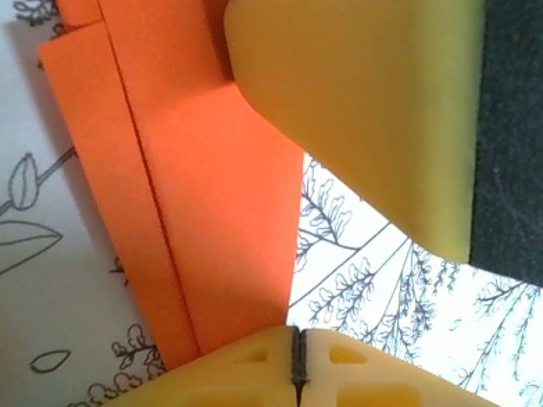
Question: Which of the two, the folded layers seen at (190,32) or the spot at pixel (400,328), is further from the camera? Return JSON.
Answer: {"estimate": "spot at pixel (400,328)"}

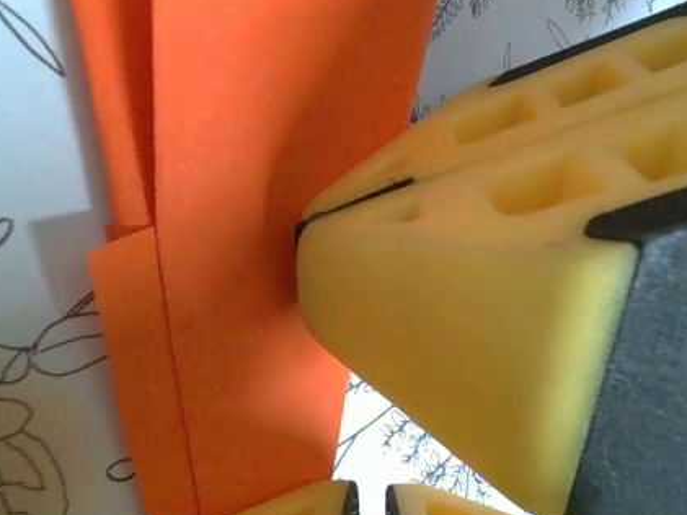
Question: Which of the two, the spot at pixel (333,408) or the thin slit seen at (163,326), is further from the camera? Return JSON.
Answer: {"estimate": "spot at pixel (333,408)"}

